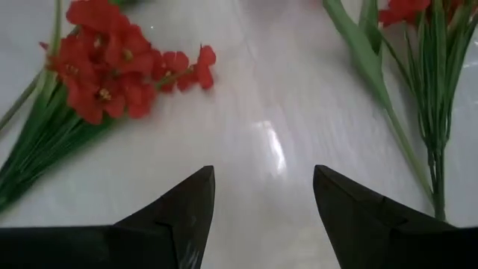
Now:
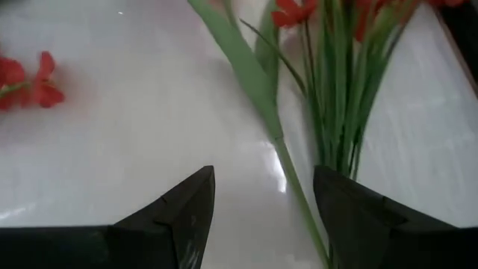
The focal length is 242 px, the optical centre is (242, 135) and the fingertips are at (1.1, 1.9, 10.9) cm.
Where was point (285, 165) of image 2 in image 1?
[394, 128]
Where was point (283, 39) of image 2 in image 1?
[388, 32]
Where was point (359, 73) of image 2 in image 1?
[456, 53]
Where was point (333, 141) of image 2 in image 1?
[435, 107]
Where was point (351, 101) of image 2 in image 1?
[449, 74]
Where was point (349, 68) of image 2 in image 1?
[448, 49]
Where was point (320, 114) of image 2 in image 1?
[421, 88]
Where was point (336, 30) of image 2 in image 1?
[437, 21]
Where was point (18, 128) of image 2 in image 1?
[179, 106]
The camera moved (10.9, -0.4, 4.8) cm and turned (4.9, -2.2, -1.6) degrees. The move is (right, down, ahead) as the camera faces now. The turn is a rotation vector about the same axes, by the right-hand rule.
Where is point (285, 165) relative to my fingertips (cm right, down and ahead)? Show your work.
In image 1: (394, 128)
Lens distortion: small
With the camera's turn undone = (394, 128) rotated by (-4.9, 2.2, 1.6) degrees = (407, 153)
Parallax in x = 407 - 285 = 122 px
Pixels from centre = 407 - 242 = 165 px
Depth = (focal length * move right - pixels from centre * move ahead) / parallax = (242 * 10.9 - 165 * 4.8) / 122 = (2637.8 - 792) / 122 = 1845.8 / 122 = 15.1 cm
Right of the camera = (x - centre x) * depth / focal length = (285 - 242) * 15.1 / 242 = 2.7 cm
Down from the camera = (y - centre y) * depth / focal length = (165 - 135) * 15.1 / 242 = 1.9 cm
From the fingertips = (right, down, depth) - fingertips = (2.7, 1.9, 15.1) - (1.1, 1.9, 10.9) = (1.6, 0.0, 4.2) cm
Between the fingers? no
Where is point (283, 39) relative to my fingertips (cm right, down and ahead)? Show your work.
In image 1: (388, 32)
Lens distortion: small
With the camera's turn undone = (388, 32) rotated by (-4.9, 2.2, 1.6) degrees = (399, 58)
Parallax in x = 399 - 283 = 116 px
Pixels from centre = 399 - 242 = 157 px
Depth = (focal length * move right - pixels from centre * move ahead) / parallax = (242 * 10.9 - 157 * 4.8) / 116 = (2637.8 - 753.6) / 116 = 1884.2 / 116 = 16.2 cm
Right of the camera = (x - centre x) * depth / focal length = (283 - 242) * 16.2 / 242 = 2.7 cm
Down from the camera = (y - centre y) * depth / focal length = (39 - 135) * 16.2 / 242 = -6.4 cm
From the fingertips = (right, down, depth) - fingertips = (2.7, -6.4, 16.2) - (1.1, 1.9, 10.9) = (1.6, -8.3, 5.3) cm
Between the fingers? no
